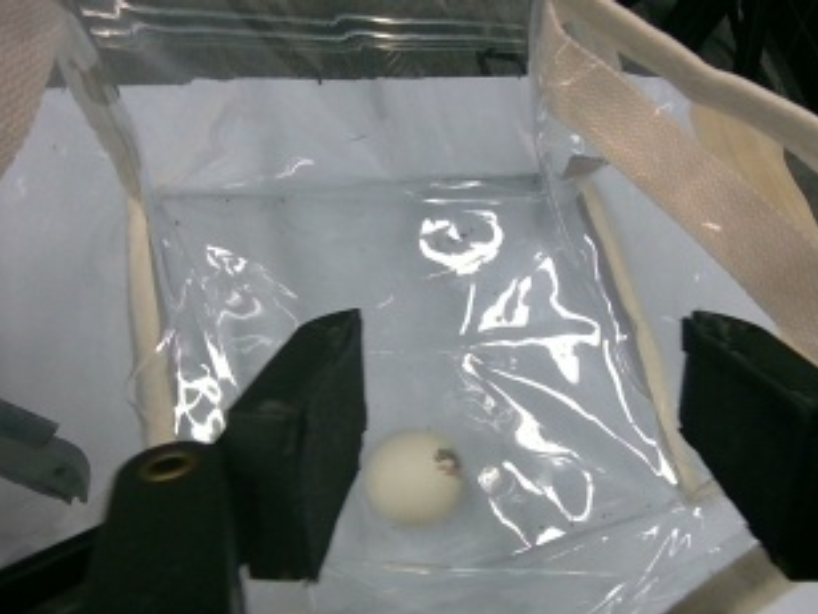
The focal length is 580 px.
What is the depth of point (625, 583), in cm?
27.4
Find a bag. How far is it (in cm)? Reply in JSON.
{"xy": [535, 213], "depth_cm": 33.5}
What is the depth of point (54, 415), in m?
0.238
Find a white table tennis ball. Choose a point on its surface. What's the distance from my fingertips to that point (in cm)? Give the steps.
Where the fingertips would meet: pixel (522, 352), depth: about 11.2 cm
White table tennis ball: pixel (412, 479), depth: about 26.5 cm
Forward = object depth - fingertip depth = 26.5 - 11.2 = 15.3 cm
Right of the fingertips: about -3.8 cm
Down from the fingertips: about 6.8 cm
Straight-line distance = sqrt(forward^2 + right^2 + down^2) = sqrt(15.3^2 + (-3.8)^2 + 6.8^2) = 17.2 cm
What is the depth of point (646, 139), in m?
0.198
